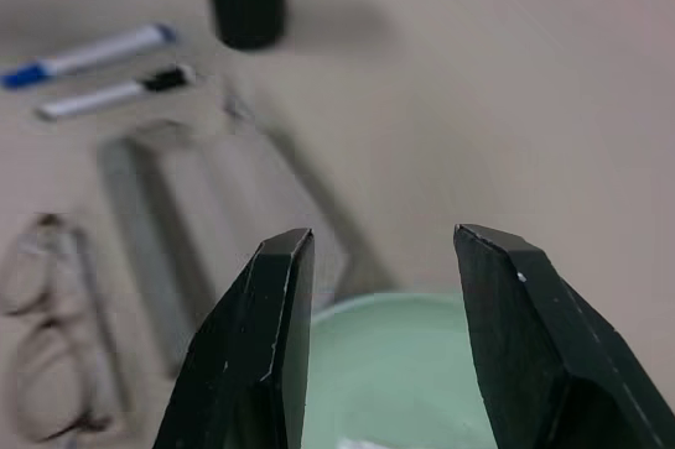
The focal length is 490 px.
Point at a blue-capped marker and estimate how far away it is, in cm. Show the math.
Position in the image: (102, 52)
Endpoints: (1, 85), (171, 30)
Size in pixels = √((171 - 1)² + (85 - 30)²) = 179 px
Physical size ≈ 12.7 cm
Distance from the camera = focal length · physical size / size in pixels = 490 · 12.7 / 179 = 34.8 cm
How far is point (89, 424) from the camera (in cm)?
22.8
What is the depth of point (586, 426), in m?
0.06
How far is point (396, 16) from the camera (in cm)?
41.0
